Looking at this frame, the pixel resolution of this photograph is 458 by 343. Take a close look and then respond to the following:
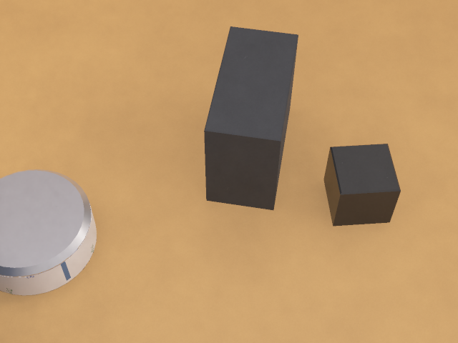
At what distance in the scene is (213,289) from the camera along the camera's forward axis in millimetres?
476

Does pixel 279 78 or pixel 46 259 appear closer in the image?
pixel 46 259

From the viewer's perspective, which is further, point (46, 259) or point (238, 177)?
point (238, 177)

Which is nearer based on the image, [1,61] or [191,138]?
[191,138]

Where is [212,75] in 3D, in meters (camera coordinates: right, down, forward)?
(-0.014, -0.081, 0.597)

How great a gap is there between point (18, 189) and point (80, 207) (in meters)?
0.047

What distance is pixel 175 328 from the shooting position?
1.507 feet

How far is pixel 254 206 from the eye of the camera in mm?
515

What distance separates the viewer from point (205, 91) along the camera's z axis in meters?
0.586

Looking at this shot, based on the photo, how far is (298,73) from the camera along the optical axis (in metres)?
0.598

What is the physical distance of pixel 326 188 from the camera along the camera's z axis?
0.521m

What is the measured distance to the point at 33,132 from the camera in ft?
1.829

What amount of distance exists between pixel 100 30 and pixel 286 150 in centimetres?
21.0

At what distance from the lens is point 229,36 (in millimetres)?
507

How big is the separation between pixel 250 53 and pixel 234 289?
0.164m

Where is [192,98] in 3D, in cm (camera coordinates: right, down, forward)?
(-3.0, -6.0, 58.0)

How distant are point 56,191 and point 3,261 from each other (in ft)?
0.196
